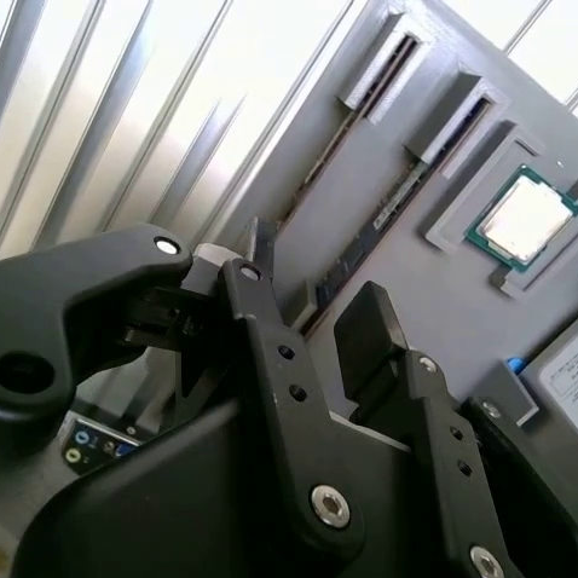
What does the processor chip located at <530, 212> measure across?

0.036m

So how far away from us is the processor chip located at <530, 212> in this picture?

0.205m

